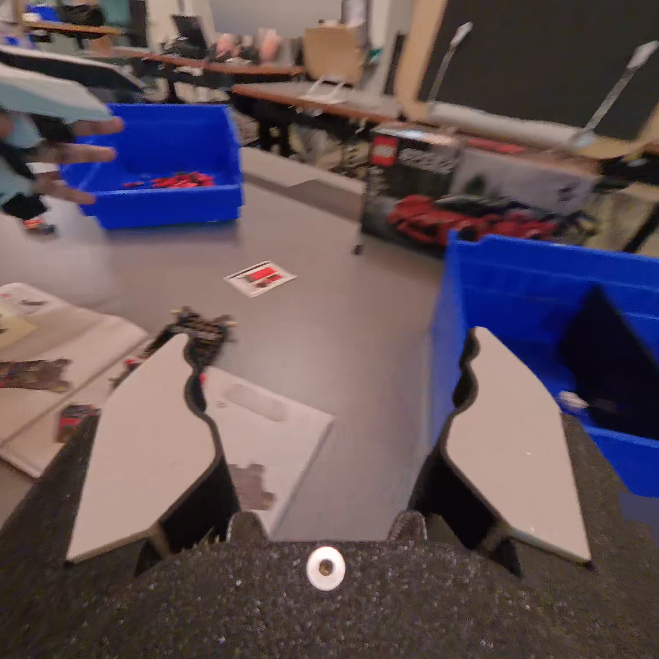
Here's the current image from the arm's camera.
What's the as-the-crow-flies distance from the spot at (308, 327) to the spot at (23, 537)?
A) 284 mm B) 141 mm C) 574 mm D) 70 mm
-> A)
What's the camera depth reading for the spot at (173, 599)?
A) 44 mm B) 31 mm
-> A)
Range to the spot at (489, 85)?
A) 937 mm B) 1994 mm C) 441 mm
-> C)
